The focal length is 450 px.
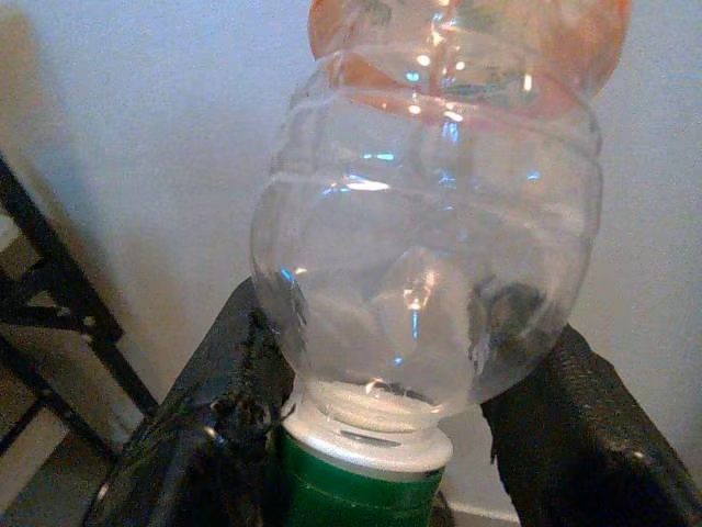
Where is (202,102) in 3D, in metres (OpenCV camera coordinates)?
(-0.129, -0.138, 0.387)

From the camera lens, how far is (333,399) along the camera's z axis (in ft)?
0.226

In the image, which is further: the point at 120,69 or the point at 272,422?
the point at 120,69

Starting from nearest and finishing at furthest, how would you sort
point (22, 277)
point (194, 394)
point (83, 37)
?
point (194, 394) → point (83, 37) → point (22, 277)

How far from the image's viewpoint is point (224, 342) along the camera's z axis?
70 mm

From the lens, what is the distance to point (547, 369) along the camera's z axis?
0.070 metres

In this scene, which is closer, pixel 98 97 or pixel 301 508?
pixel 301 508

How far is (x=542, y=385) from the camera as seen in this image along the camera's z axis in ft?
0.230

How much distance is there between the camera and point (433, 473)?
0.069 m

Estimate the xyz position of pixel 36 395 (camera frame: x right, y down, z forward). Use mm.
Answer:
(-511, 221, 723)

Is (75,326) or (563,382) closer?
(563,382)

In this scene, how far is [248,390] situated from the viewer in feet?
0.206

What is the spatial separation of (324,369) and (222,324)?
1.9 centimetres

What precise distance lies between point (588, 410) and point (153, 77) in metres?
0.422

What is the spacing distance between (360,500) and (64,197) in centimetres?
57.2

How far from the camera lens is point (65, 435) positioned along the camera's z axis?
2.554 ft

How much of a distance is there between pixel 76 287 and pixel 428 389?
22.53 inches

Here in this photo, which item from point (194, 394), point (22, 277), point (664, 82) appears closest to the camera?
point (194, 394)

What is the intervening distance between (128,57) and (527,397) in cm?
42.3

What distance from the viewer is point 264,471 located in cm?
6.6

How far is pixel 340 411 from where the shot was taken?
68 mm

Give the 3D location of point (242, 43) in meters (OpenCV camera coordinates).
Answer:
(-0.083, -0.168, 0.343)

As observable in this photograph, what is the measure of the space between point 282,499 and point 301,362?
0.021 metres
